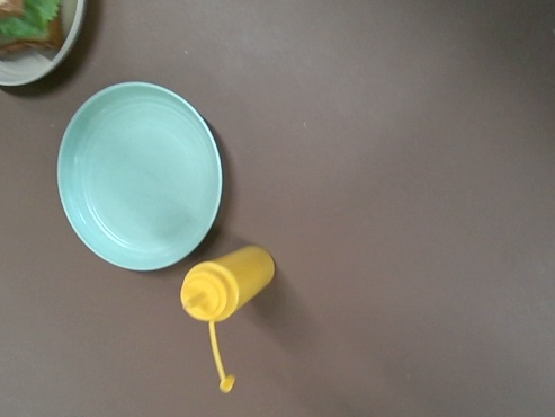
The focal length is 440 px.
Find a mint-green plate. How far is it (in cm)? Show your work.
Position in the image: (139, 160)
Endpoints: (139, 82), (139, 269)
Size in pixels = 269 − 82 = 187 px
Real size ≈ 19.8 cm
Distance from the camera = focal length × real size ÷ size in pixels = 440 × 19.8 ÷ 187 = 46.6 cm
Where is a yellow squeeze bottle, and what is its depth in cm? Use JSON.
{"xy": [222, 284], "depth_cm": 33.0}
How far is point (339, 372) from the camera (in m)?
0.47
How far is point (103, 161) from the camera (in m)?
0.50
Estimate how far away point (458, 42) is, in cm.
38.5
